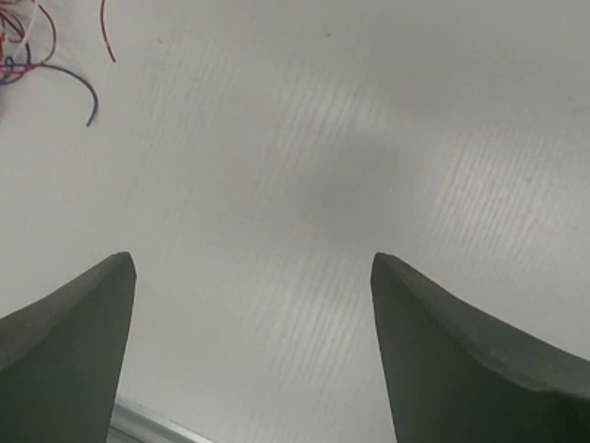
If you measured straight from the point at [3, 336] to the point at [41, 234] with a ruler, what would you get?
About 298 millimeters
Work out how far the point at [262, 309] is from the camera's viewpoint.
About 347 millimeters
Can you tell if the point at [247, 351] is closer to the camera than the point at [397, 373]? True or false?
False
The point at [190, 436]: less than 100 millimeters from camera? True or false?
False
